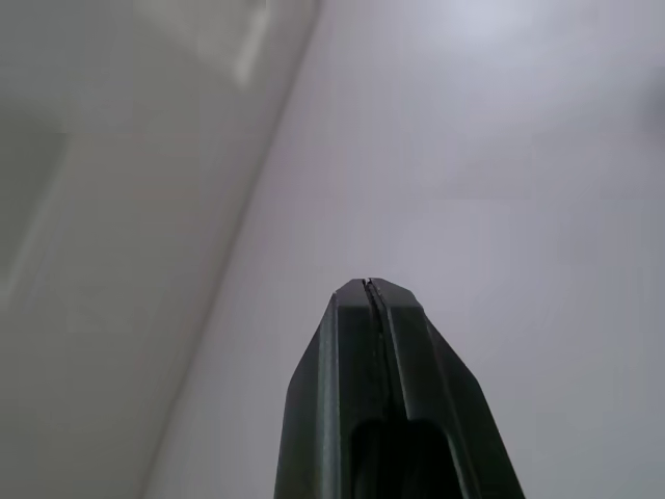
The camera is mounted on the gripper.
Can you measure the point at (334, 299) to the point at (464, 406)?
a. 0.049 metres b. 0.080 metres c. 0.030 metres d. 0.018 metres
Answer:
c
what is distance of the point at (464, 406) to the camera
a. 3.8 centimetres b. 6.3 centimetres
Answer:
b
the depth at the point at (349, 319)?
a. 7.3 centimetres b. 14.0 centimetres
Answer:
a
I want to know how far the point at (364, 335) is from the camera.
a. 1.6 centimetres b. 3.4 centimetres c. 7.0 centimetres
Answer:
c
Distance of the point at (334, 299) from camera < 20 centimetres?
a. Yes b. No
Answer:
a
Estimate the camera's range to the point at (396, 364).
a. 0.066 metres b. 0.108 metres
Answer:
a
